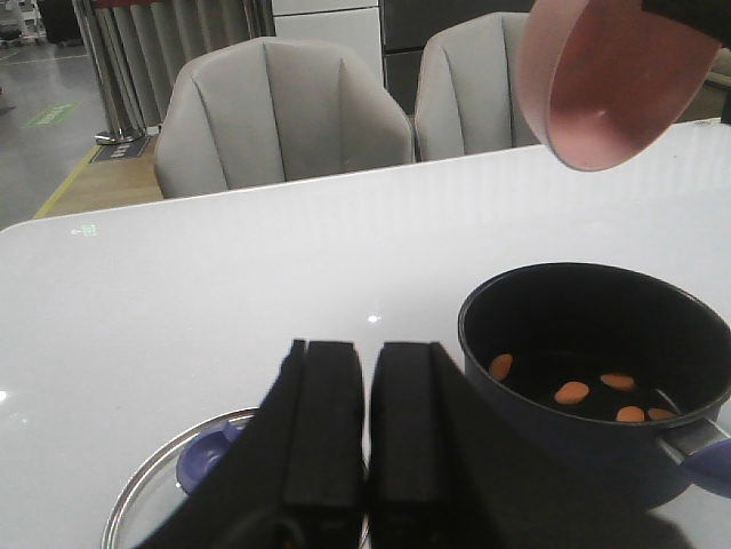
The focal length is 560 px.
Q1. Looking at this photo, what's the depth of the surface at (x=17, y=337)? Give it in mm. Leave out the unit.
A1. 575

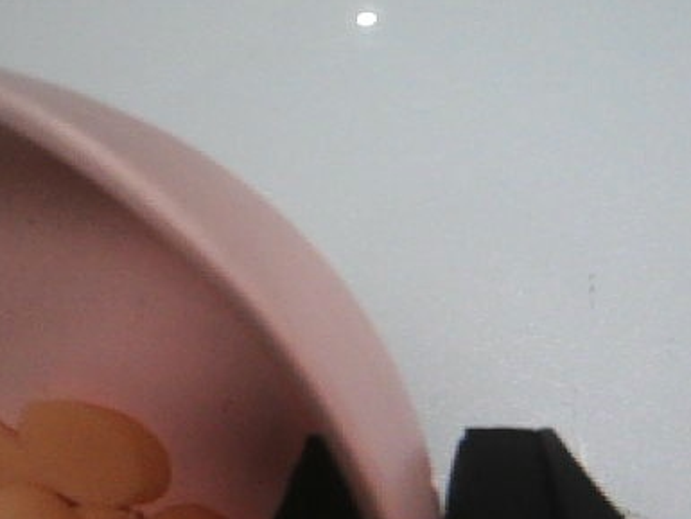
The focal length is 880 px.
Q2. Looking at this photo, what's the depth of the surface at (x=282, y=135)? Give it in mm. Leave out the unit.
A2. 490

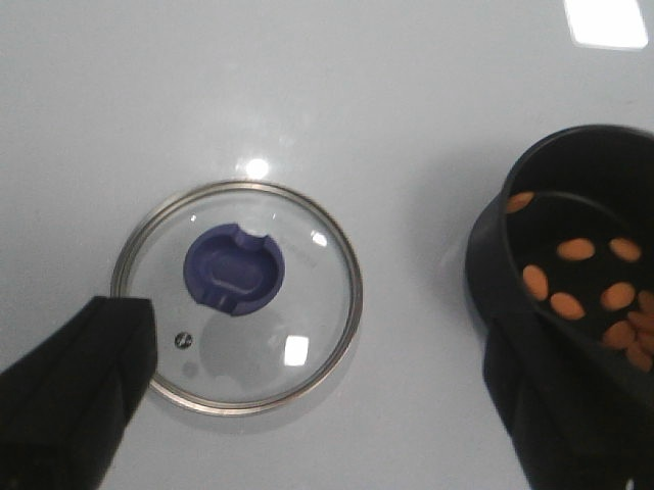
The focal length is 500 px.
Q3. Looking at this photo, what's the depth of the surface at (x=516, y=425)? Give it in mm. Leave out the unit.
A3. 89

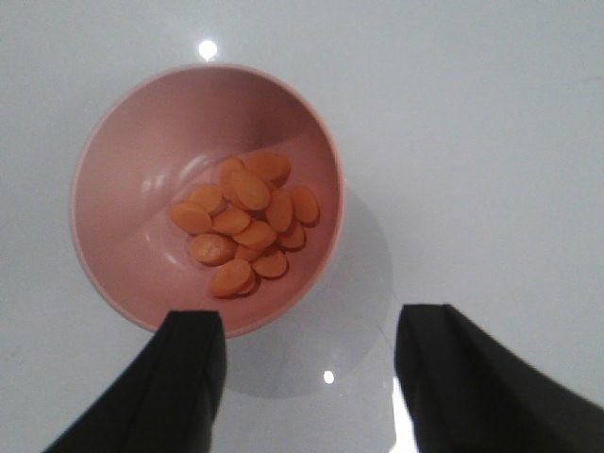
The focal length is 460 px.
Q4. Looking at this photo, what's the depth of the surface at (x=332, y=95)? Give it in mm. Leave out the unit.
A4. 284

